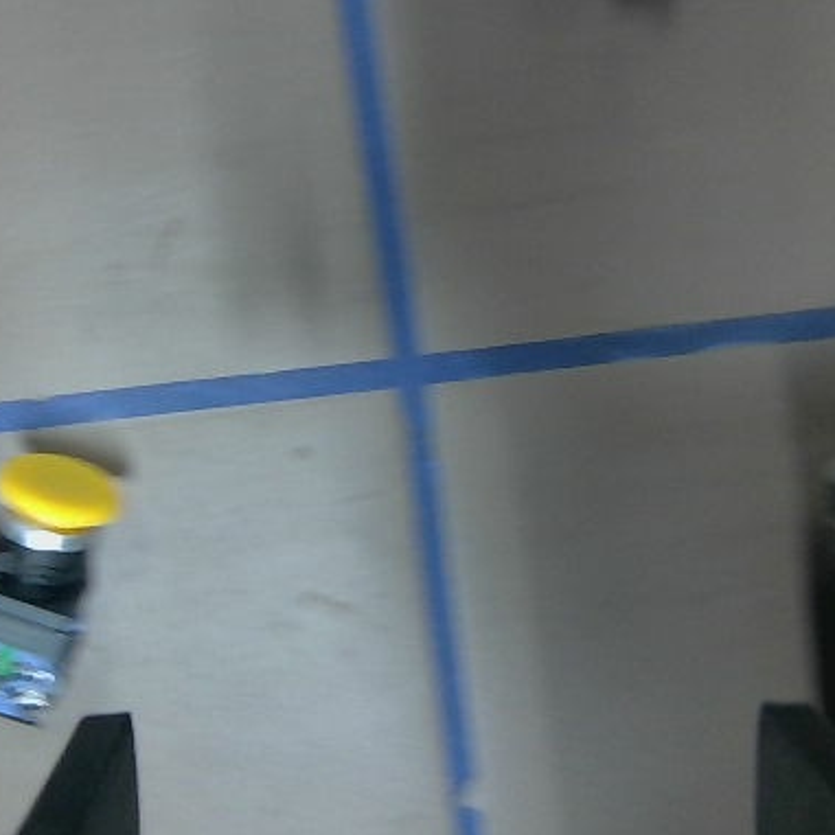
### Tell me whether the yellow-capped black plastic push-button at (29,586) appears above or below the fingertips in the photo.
The yellow-capped black plastic push-button at (29,586) appears above the fingertips in the photo.

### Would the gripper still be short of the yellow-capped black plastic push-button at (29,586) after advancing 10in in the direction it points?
No.

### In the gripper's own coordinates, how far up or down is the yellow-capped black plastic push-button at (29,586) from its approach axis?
Go 1.2in down.

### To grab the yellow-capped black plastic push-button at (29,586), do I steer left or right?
That's left.

